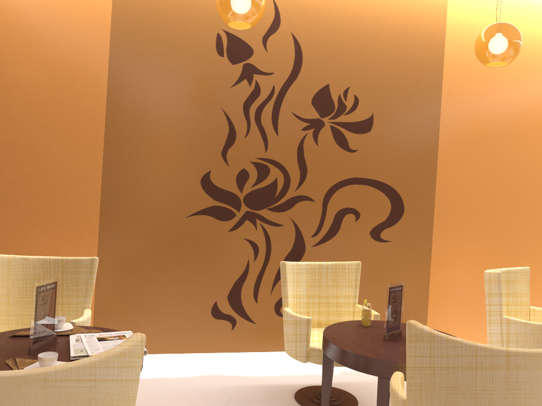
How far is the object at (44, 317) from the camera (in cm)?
230.2
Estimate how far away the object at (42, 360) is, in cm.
200.8
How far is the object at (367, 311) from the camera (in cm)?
311.2
